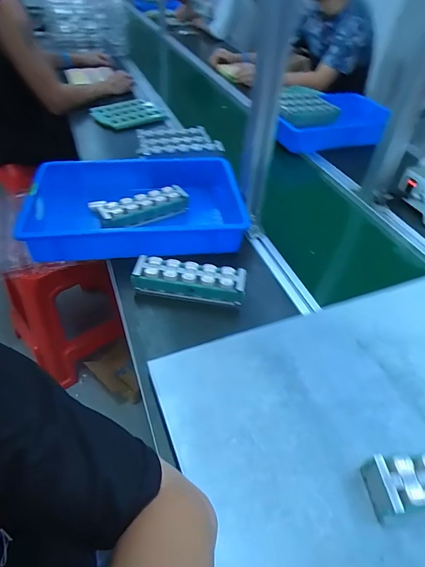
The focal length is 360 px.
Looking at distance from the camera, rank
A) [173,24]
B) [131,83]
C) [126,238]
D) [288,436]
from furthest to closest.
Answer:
[173,24], [131,83], [126,238], [288,436]

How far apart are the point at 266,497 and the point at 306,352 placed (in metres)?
0.21

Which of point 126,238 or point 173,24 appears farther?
point 173,24

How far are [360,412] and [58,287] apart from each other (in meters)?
0.90

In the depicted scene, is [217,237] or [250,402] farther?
[217,237]

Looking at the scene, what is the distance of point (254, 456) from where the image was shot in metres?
0.44

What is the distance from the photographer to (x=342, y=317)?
0.59m

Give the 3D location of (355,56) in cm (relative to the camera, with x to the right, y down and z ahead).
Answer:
(67.4, -106.7, 168.5)

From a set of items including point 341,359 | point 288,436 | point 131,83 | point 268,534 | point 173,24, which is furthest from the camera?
point 173,24

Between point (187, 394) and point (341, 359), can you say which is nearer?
point (187, 394)

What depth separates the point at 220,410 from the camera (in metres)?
0.47

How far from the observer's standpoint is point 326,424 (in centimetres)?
47.1

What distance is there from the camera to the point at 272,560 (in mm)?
370

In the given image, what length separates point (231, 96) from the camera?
62.05 inches

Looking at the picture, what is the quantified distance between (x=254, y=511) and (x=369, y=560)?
0.12 metres

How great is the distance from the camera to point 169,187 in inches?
31.78

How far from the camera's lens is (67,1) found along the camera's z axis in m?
1.51

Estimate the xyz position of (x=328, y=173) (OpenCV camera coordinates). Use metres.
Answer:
(0.319, -0.302, 0.983)

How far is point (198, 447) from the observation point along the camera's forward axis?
1.457 ft

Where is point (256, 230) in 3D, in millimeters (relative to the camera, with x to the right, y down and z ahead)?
(96, -117, 790)

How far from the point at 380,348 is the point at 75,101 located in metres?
1.26

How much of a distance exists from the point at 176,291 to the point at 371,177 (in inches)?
24.17

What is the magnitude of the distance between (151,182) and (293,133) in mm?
508
